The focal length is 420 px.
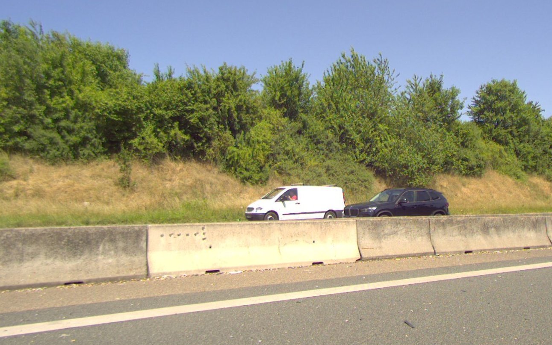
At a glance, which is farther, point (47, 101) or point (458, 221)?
point (47, 101)

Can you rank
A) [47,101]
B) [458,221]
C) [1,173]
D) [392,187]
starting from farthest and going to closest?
[392,187]
[47,101]
[1,173]
[458,221]

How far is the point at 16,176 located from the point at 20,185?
0.70m

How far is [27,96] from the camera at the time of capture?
28348mm

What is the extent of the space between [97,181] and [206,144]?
28.7 ft

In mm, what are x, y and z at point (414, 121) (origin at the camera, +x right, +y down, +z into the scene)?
(14164, -5067, 42014)

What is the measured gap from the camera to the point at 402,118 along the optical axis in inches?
1592

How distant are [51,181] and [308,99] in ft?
71.5

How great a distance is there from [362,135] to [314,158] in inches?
275

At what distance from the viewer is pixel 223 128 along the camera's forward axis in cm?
3439

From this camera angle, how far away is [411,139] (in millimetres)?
44266

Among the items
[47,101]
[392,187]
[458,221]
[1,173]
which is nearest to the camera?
[458,221]

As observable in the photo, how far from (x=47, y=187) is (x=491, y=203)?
34394mm

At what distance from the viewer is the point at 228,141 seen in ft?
112

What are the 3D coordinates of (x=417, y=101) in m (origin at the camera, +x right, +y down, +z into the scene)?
(15.98, -7.76, 46.24)

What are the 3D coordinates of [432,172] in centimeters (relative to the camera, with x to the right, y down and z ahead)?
(1687, 2, 4395)

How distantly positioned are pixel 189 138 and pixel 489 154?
37.5 m

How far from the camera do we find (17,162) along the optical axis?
27454 mm

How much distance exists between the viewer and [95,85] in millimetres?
37681

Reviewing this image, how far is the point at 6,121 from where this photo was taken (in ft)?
91.1

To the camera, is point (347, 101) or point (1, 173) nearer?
point (1, 173)

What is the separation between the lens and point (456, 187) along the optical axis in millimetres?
41504

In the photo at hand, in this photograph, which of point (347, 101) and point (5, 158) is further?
point (347, 101)
